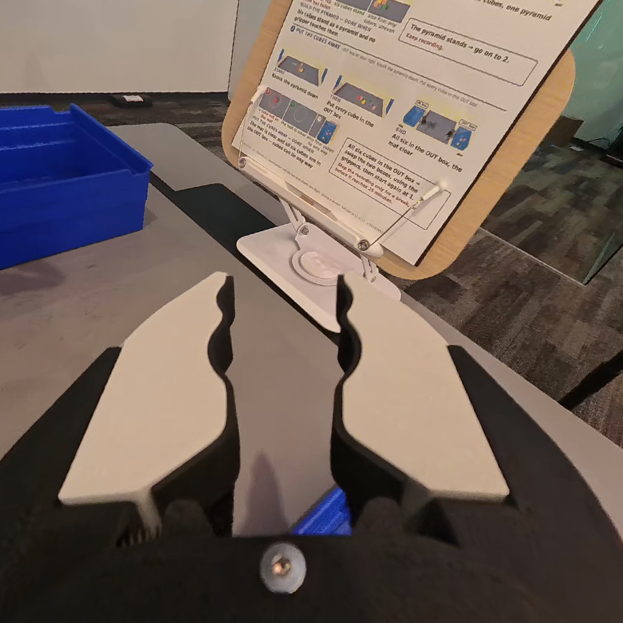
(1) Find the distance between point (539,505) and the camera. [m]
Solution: Close to 0.06 m.
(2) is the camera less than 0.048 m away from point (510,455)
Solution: No
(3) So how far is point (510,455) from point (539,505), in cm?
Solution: ~1 cm
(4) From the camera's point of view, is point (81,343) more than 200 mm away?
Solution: Yes
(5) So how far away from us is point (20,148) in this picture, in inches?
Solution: 20 in.
